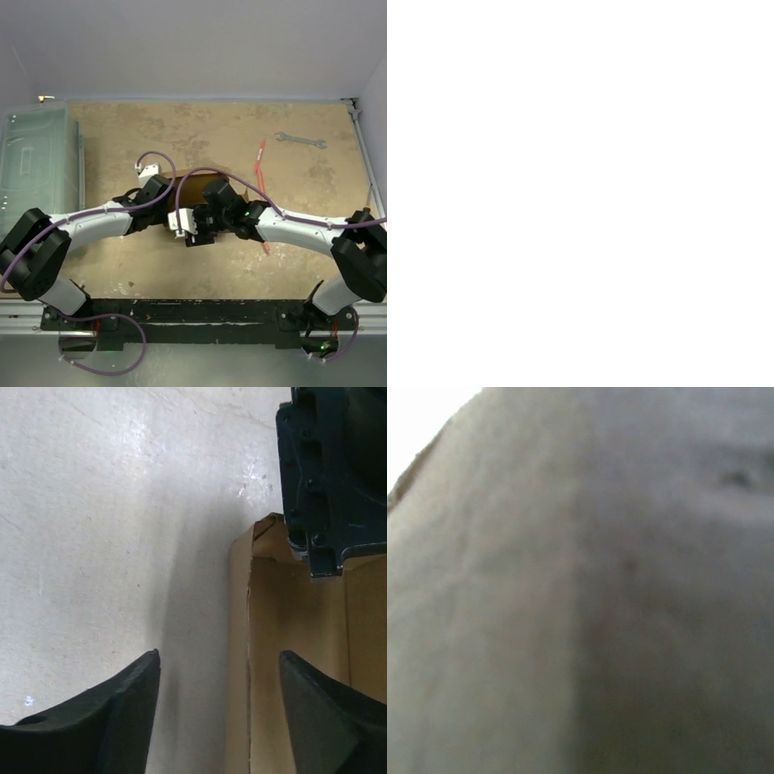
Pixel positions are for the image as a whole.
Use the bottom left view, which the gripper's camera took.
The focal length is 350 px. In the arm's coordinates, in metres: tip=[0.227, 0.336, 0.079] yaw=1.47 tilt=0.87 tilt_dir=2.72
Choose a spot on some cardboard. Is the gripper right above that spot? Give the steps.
Cardboard: pixel (376, 629)
Where the gripper would land: (182, 628)
Gap right in the picture: about 0.116 m
Gap up in the picture: about -0.002 m
Picture right, in the arm's axes = (cos(yaw), sin(yaw)) = (cos(1.47), sin(1.47)) = (0.101, 0.995)
Picture up, in the arm's axes = (-sin(yaw), cos(yaw)) = (-0.995, 0.101)
Move = gap right * picture right + gap up * picture up = 0.116 * (0.101, 0.995) + (-0.002) * (-0.995, 0.101) = (0.014, 0.115) m
Target = tip + move = (0.227, 0.336) + (0.014, 0.115) = (0.241, 0.451) m
Distance to move = sqrt(0.014^2 + 0.115^2) = 0.116 m
Lined up (within 0.02 m)? 0.116 >= 0.02, so no
